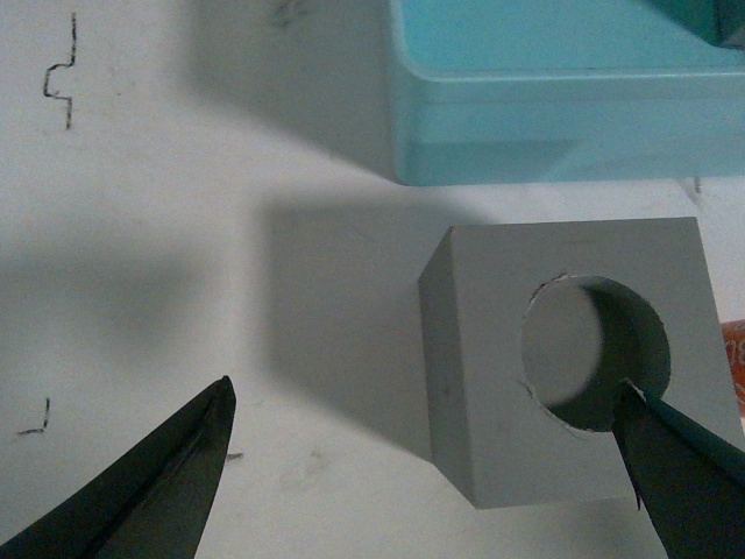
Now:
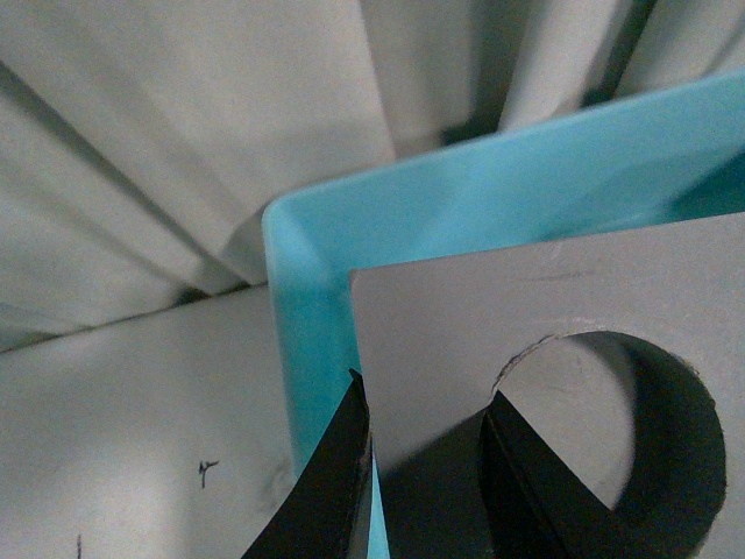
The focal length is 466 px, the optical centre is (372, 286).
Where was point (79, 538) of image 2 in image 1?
[74, 29]
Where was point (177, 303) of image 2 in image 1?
out of view
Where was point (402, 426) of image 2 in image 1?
moved
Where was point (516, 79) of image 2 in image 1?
out of view
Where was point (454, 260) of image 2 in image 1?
moved
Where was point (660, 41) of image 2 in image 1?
out of view
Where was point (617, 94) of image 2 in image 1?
out of view
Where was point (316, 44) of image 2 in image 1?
out of view
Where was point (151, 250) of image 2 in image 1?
out of view
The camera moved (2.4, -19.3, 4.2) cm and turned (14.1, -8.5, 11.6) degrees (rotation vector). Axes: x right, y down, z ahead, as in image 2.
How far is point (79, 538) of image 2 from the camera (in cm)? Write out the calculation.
Match in image 1: (74, 29)
Lens distortion: small
Without the rotation = (74, 29) rotated by (-14.1, 8.5, -11.6) degrees = (155, 223)
Shift in y = 223 - 538 = -315 px
Pixels from centre = 223 - 286 = -63 px
Depth = (focal length * move down - pixels from centre * move ahead) / shift = (466 * (-19.3) - (-63) * 4.2) / (-315) = (-8993.8 - (-264.6)) / (-315) = -8729.2 / (-315) = 27.7 cm
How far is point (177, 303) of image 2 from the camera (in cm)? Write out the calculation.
Match in image 1: out of view, so can't triangulate
Estimated depth ≈ 32.7 cm
